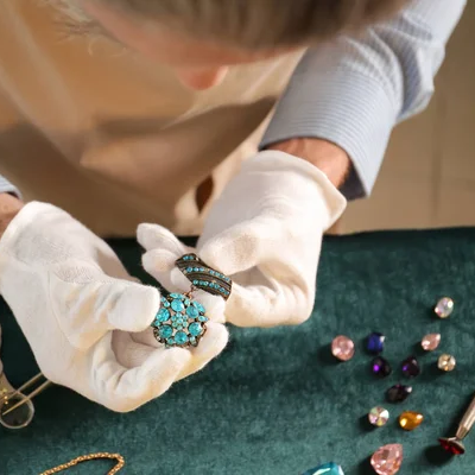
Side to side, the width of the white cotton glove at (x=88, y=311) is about 8.5 cm.
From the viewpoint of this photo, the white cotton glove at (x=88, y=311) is 67.6 cm away.
